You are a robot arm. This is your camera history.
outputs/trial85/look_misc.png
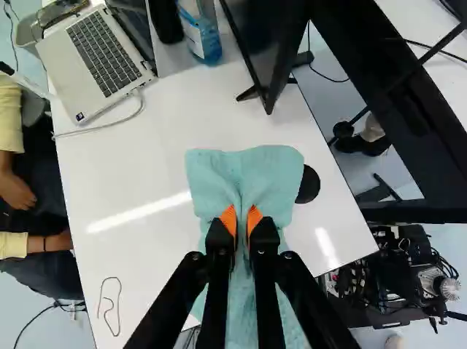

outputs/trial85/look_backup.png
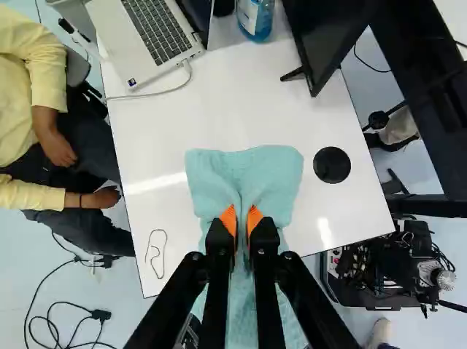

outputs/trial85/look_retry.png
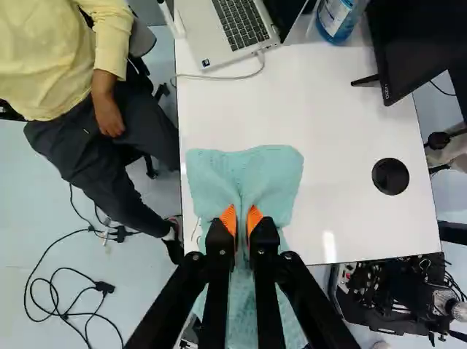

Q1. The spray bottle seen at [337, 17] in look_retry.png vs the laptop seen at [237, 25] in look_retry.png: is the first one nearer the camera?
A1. yes

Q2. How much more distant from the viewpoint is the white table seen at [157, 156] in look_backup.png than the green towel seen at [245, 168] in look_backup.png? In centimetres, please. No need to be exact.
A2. 19 cm

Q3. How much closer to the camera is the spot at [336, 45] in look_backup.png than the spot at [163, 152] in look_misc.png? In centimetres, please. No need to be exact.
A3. 12 cm

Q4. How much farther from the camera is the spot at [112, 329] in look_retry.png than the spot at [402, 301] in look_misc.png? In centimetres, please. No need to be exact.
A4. 26 cm

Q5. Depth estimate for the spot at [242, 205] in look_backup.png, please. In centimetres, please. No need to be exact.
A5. 21 cm

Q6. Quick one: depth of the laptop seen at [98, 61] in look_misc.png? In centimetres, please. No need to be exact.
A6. 43 cm

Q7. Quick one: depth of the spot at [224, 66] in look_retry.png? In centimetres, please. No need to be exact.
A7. 45 cm

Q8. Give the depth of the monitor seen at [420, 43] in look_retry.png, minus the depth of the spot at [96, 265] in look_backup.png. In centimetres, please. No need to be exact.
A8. -87 cm

